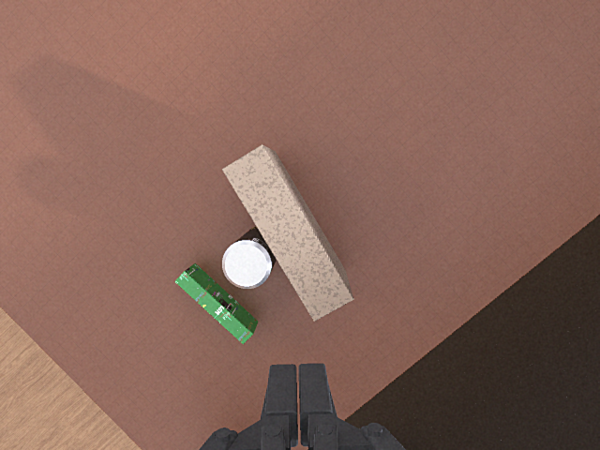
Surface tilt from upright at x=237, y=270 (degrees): 90
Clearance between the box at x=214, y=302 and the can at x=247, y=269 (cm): 5.9
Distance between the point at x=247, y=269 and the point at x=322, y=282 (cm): 8.0
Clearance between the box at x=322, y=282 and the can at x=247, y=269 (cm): 0.5
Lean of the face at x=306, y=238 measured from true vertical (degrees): 90
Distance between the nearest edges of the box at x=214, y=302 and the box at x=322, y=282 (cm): 9.4
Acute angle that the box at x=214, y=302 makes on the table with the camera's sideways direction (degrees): 44
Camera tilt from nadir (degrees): 8
